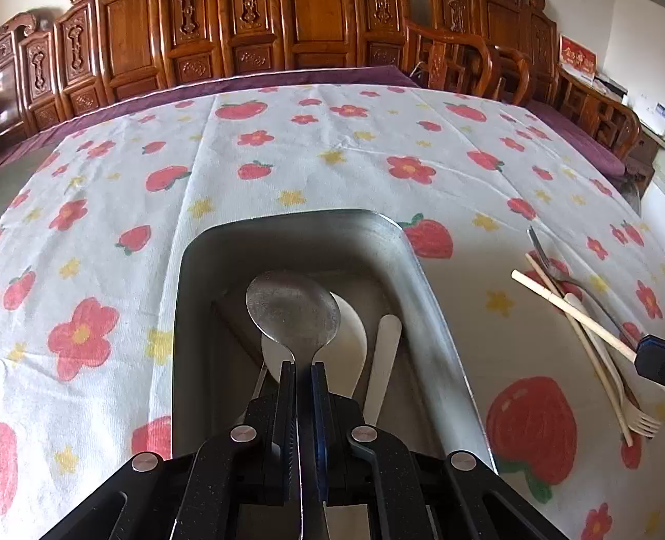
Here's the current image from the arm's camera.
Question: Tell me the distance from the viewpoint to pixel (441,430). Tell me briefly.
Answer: About 14.4 cm from the camera.

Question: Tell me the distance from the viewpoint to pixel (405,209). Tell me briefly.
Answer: About 27.7 cm from the camera.

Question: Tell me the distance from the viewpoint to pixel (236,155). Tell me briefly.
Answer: About 33.2 cm from the camera.

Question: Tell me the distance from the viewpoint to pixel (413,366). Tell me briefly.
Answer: About 17.8 cm from the camera.

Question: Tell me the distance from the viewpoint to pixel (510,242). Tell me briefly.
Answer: About 26.1 cm from the camera.

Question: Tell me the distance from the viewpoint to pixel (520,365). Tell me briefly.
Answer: About 18.3 cm from the camera.

